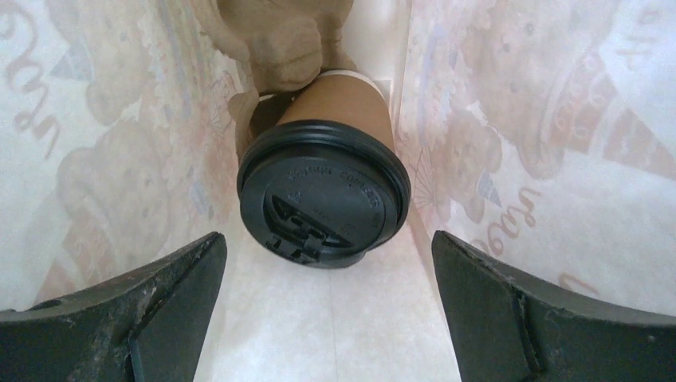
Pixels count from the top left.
<question>Width across the smooth plastic lid, please.
A. 8.7 cm B. 5.7 cm</question>
<answer>A. 8.7 cm</answer>
